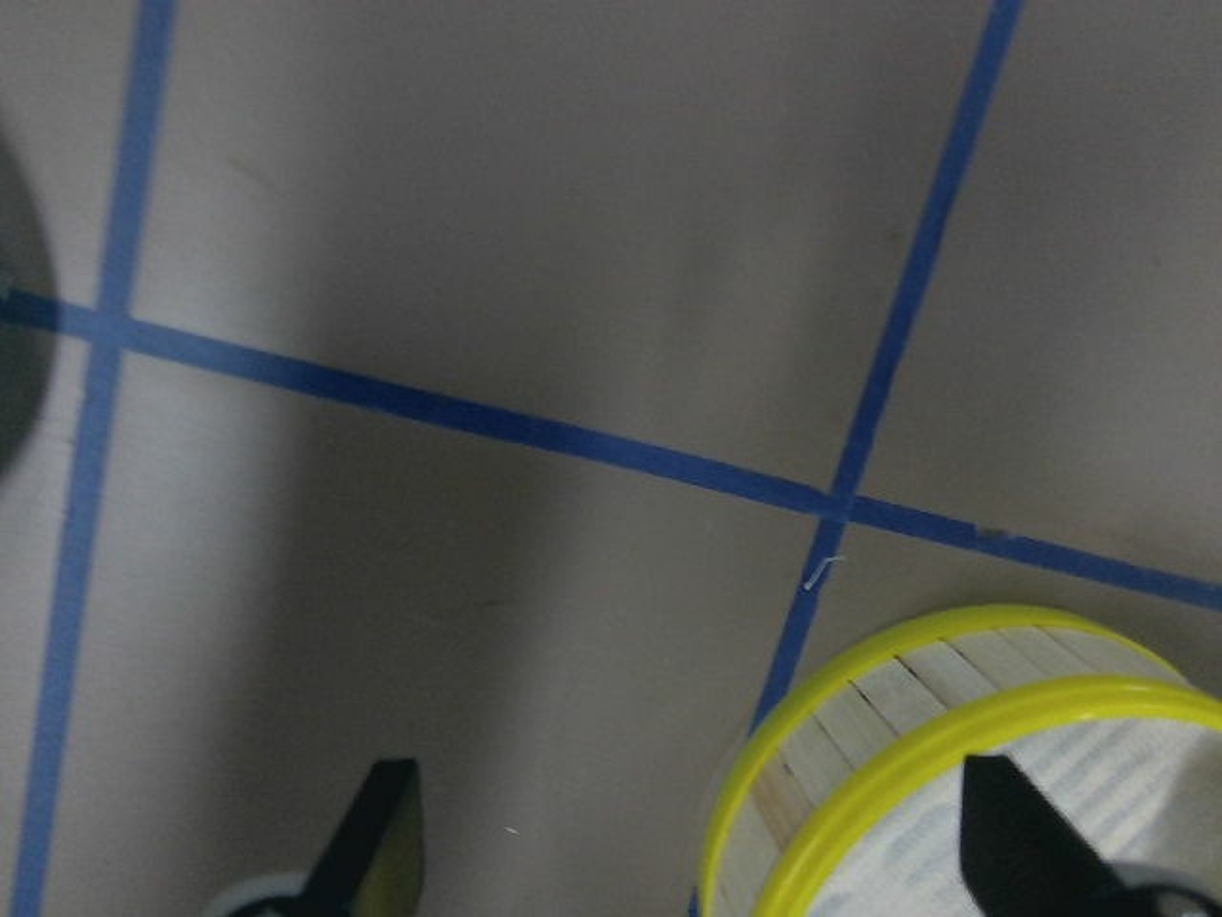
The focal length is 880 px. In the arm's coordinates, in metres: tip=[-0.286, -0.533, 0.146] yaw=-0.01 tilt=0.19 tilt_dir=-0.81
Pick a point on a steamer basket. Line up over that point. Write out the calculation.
Steamer basket: at (837, 807)
Spot straight below the gripper: (597, 530)
Gap right in the image ≈ 0.068 m
Gap up in the image ≈ -0.073 m
Image right, in the arm's axes = (cos(yaw), sin(yaw)) = (cos(-0.01), sin(-0.01)) = (1.000, -0.010)
Image up, in the arm's axes = (-sin(yaw), cos(yaw)) = (0.010, 1.000)
Move = gap right * image right + gap up * image up = 0.068 * (1.000, -0.010) + (-0.073) * (0.010, 1.000) = (0.067, -0.074) m
Goal = tip + move = (-0.286, -0.533) + (0.067, -0.074) = (-0.219, -0.607) m
Distance to move = sqrt(0.067^2 + (-0.074)^2) = 0.100 m
Lined up before the move (within 0.02 m)? 0.100 >= 0.02, so no
